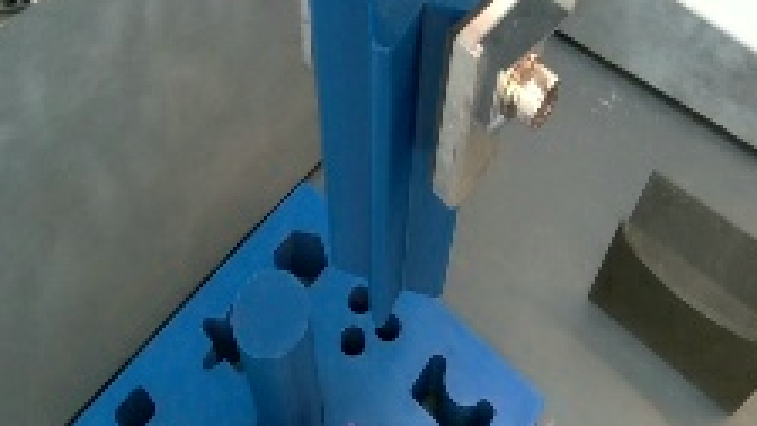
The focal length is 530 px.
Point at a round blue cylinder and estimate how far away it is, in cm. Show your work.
Position in the image: (272, 322)
Opposite edges: (245, 369), (312, 361)
Size in the image = √((312 - 245)² + (369 - 361)²) = 67 px
Physical size ≈ 3.5 cm
Depth = focal length × physical size / size in the image = 530 × 3.5 / 67 = 27.7 cm
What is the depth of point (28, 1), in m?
0.616
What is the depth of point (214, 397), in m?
0.357
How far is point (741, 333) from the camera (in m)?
0.362
